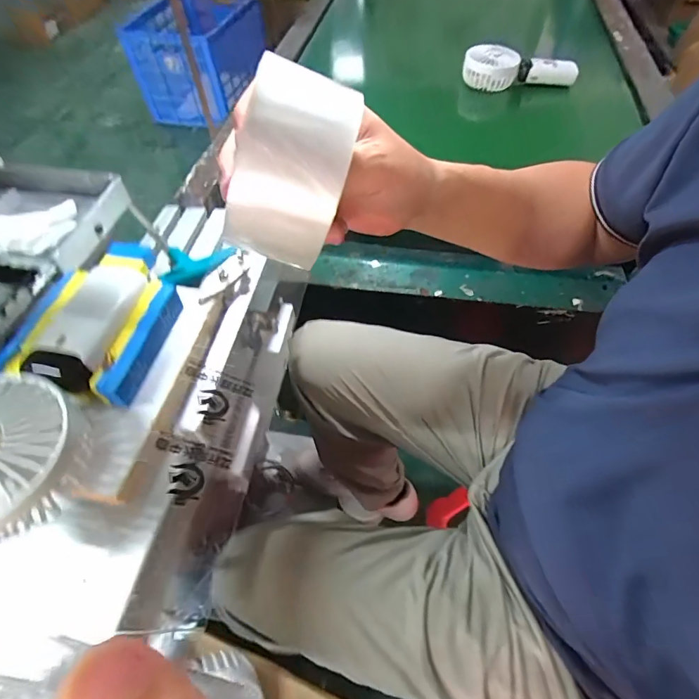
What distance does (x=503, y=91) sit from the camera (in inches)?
27.64

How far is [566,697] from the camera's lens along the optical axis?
350 millimetres

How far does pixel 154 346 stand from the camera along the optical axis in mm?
291

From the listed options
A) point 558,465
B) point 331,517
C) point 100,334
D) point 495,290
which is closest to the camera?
point 100,334

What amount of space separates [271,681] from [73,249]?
44.9 cm

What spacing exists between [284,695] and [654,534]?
389mm

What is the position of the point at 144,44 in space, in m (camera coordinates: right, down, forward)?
(-0.850, -1.264, 1.702)

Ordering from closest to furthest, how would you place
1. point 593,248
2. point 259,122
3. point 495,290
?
point 259,122 < point 593,248 < point 495,290

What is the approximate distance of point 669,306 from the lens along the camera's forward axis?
0.223 metres

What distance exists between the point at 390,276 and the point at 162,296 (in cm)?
43.0

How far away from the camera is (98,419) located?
10.63 inches

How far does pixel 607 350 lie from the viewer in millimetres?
283

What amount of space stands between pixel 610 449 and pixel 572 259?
228 millimetres

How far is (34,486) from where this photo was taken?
0.668ft

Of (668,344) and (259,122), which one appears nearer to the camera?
(259,122)

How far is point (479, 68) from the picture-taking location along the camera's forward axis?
0.665 metres

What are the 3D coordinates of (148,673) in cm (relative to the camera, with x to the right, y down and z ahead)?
(-5.0, 8.0, 10.1)

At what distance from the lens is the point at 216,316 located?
334 mm

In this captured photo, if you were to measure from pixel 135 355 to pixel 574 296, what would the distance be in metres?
0.612

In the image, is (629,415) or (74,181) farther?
(74,181)

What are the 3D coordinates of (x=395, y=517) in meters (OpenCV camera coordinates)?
(0.100, 0.364, 0.879)

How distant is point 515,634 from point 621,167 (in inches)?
16.66

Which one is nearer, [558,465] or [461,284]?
[558,465]
